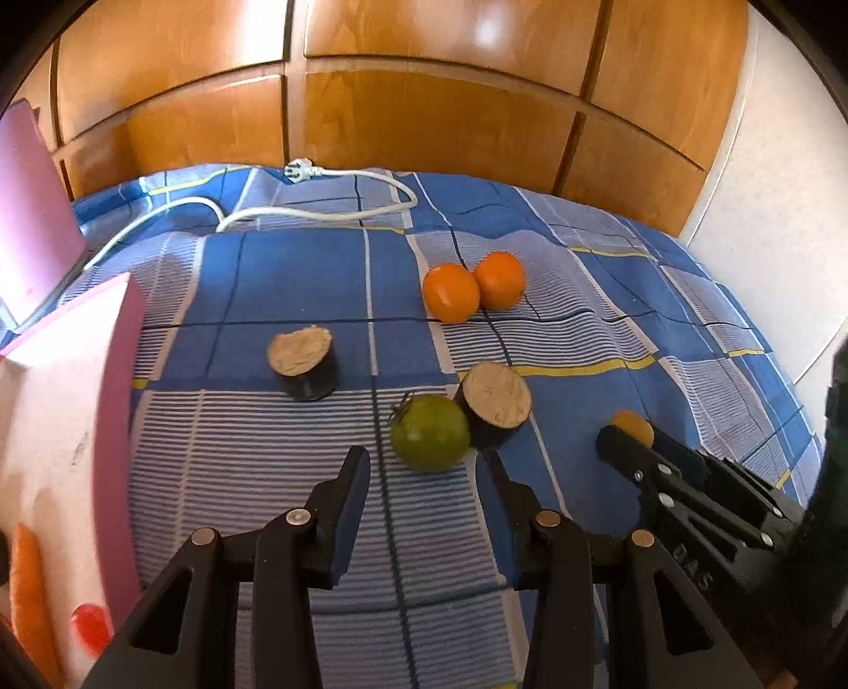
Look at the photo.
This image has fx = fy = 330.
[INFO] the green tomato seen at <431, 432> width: 33 mm
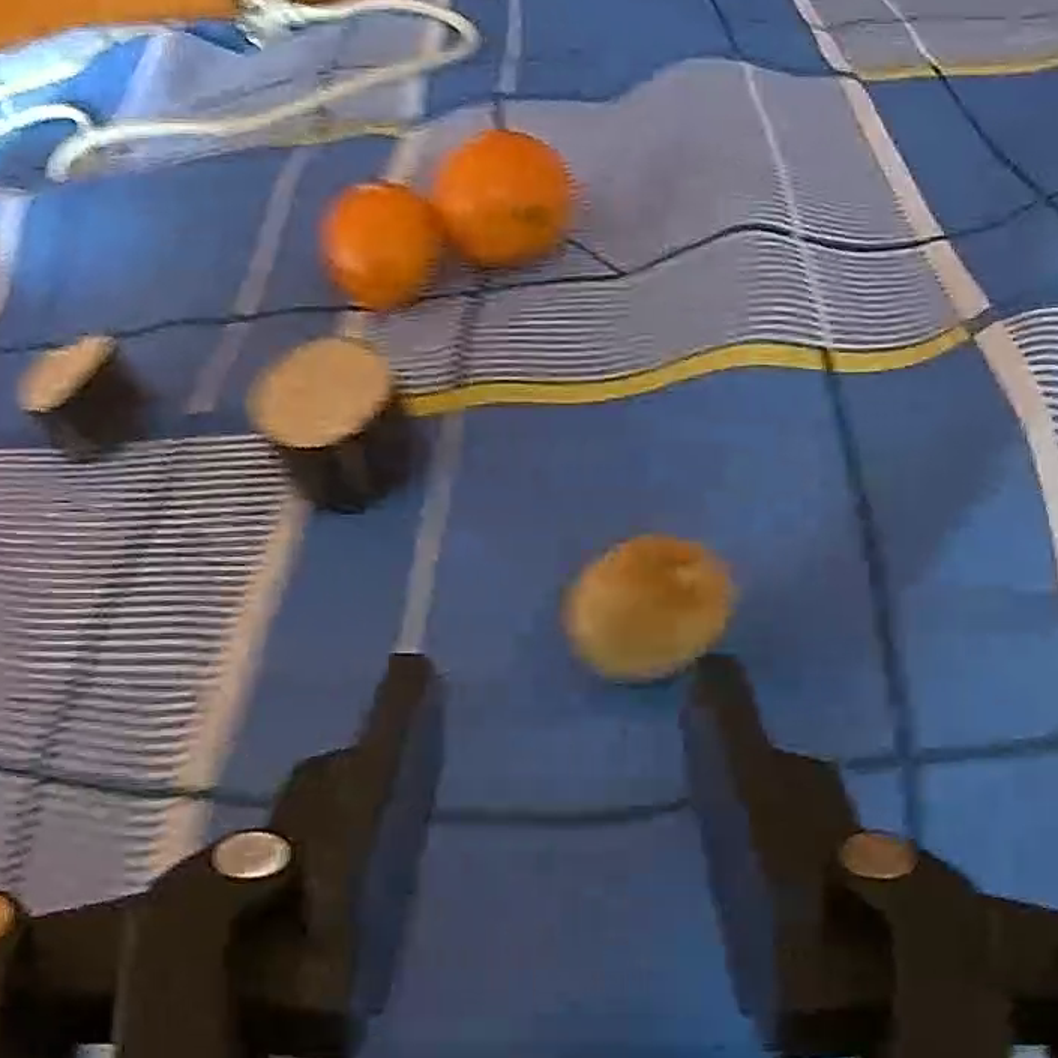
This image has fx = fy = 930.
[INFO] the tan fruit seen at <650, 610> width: 31 mm
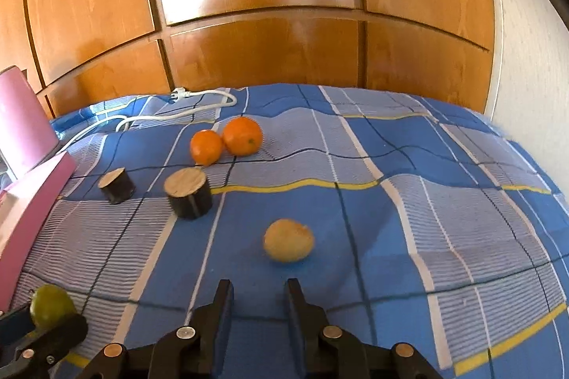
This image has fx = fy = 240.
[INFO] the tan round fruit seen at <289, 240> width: 29 mm
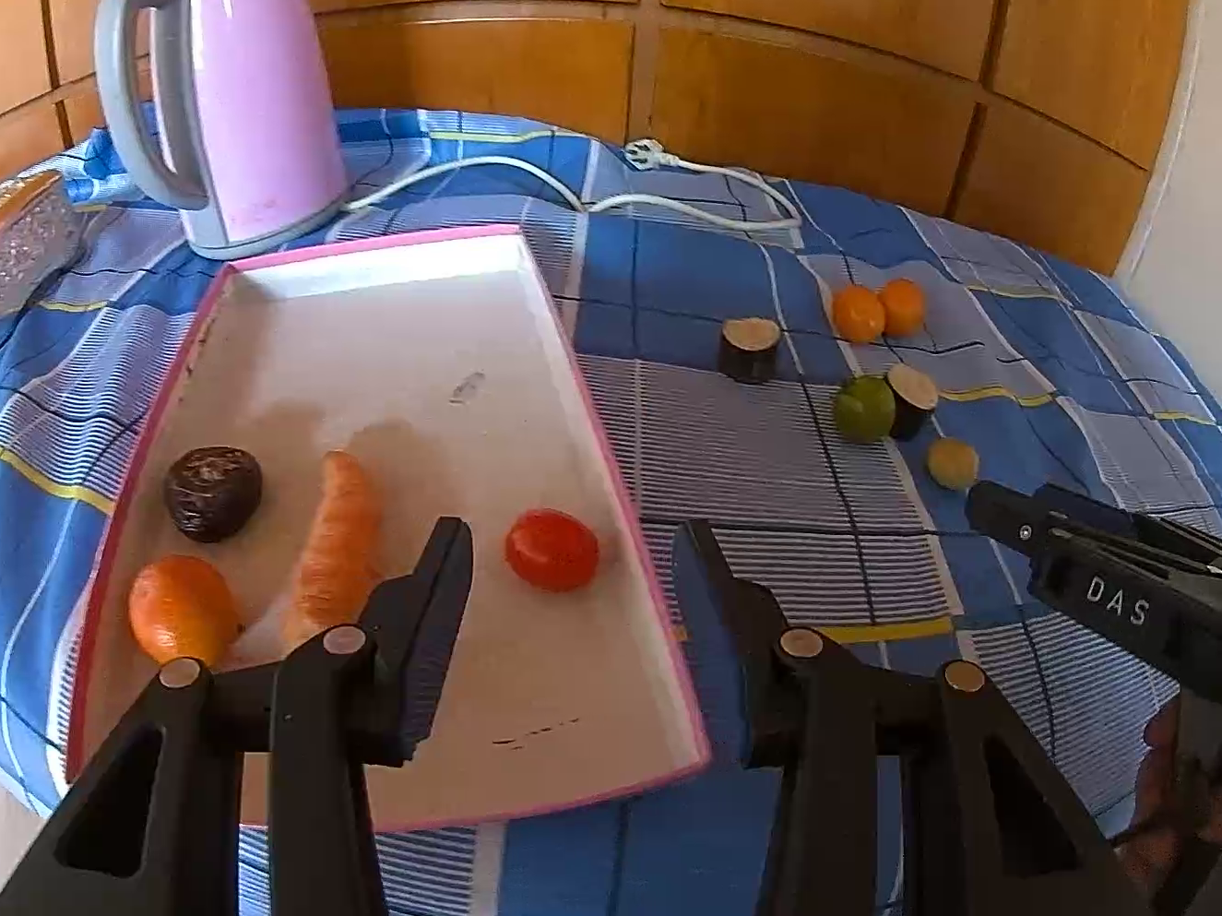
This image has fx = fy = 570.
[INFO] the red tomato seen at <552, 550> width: 32 mm
